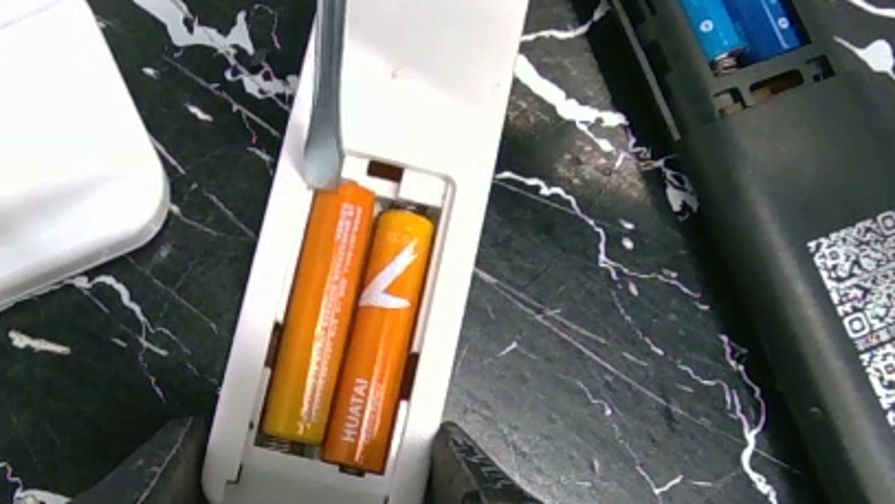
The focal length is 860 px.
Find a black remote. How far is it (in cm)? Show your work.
Location: (849, 238)
Opposite edges: (713, 237), (893, 154)
Size in pixels = sqrt((893 - 713)**2 + (237 - 154)**2) = 198 px
Real size ~ 3.6 cm
Depth = focal length * real size / size in pixels = 860 * 3.6 / 198 = 15.6 cm
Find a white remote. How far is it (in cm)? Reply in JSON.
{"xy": [454, 42], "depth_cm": 14.3}
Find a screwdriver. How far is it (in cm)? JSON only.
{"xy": [326, 42], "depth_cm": 12.5}
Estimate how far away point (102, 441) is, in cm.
15.2
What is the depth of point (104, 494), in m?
0.107
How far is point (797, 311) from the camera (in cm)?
15.2
